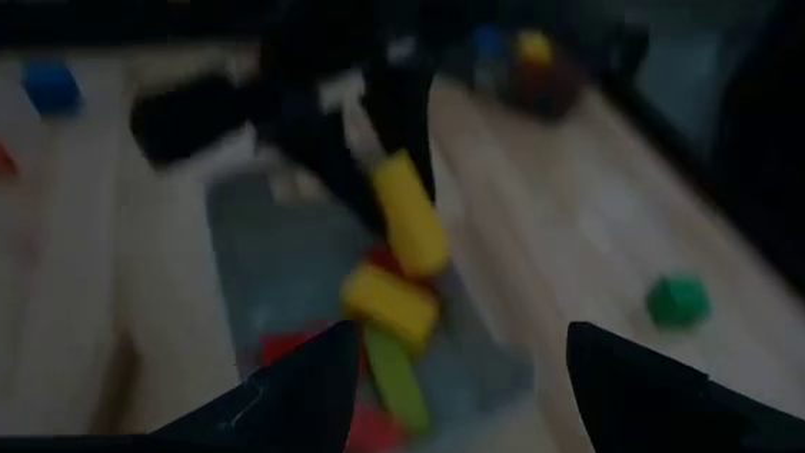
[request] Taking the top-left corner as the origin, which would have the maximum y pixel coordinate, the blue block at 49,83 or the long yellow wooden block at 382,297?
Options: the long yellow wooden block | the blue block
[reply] the long yellow wooden block
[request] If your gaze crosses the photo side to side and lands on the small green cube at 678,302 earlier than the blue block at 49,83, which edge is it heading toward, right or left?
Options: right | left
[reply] left
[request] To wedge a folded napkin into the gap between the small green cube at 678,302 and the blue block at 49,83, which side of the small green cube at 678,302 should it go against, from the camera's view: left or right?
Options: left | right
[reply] left
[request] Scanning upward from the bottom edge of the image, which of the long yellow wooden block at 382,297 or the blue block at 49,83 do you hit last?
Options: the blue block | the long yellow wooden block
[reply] the blue block
